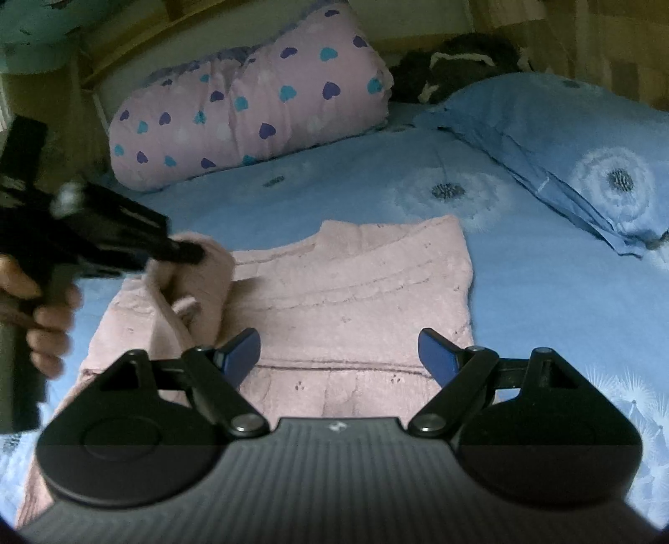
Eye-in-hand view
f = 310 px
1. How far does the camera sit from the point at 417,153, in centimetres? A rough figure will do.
55
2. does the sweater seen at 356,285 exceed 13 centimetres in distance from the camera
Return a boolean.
True
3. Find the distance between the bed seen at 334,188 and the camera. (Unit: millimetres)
492
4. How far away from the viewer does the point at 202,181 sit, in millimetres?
753
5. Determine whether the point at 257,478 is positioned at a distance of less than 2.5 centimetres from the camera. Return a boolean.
False
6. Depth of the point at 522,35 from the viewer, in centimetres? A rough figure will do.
69
